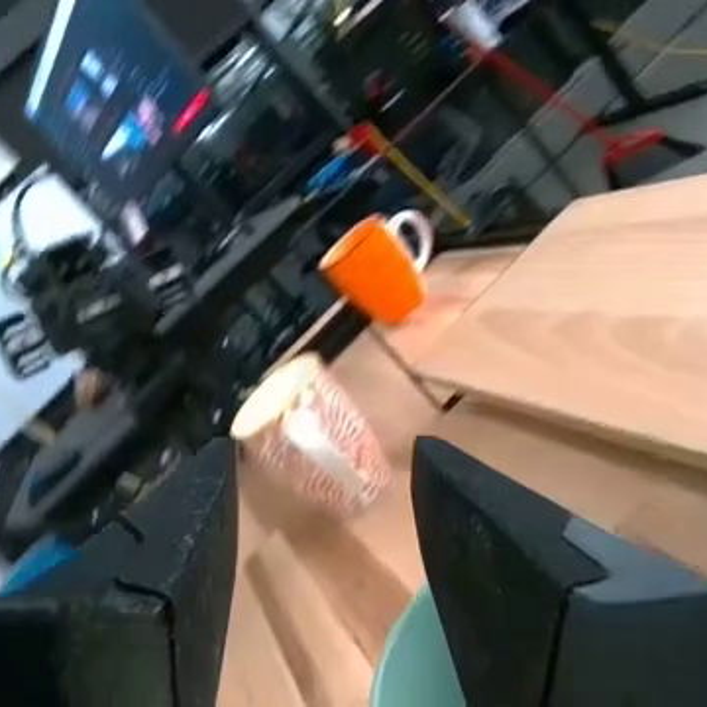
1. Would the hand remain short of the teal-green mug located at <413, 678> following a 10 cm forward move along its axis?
No.
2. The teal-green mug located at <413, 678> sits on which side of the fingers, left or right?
Right.
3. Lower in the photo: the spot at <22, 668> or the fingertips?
The spot at <22, 668>.
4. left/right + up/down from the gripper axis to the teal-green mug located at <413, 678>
Right 3.9 cm and down 13.1 cm.
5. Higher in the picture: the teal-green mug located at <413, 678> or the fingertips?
The fingertips.
